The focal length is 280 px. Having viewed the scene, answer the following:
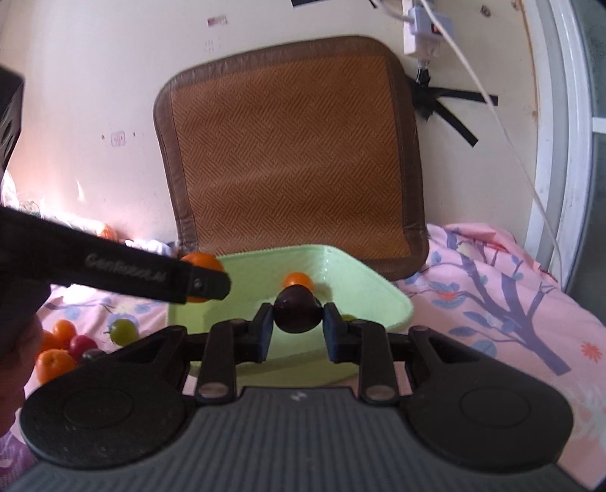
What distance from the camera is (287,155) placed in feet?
1.237

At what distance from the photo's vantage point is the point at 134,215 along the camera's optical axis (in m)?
0.447

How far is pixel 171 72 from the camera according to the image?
1.166 ft

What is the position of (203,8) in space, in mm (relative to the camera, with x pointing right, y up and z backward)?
(-146, 372, -315)

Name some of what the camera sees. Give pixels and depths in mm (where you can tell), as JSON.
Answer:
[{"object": "dark plum", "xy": [296, 309], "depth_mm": 129}, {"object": "orange", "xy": [203, 261]}, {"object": "pink floral cloth", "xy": [511, 326], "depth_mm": 212}]

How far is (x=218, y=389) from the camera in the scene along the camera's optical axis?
0.184 ft

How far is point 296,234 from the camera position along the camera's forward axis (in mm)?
410

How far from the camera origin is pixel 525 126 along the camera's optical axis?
337 millimetres

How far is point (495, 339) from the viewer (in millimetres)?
201

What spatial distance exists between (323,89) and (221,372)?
36.9 centimetres

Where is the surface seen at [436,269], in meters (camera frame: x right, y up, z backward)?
(0.188, -0.036, -0.346)

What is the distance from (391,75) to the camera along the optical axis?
0.324m

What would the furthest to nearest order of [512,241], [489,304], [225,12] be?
[512,241] → [225,12] → [489,304]

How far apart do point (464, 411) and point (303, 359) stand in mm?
106

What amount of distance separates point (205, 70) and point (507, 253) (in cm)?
53.4

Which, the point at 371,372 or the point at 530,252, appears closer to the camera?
the point at 371,372

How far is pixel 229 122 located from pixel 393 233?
0.936 ft

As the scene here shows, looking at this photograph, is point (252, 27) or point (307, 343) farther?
point (252, 27)
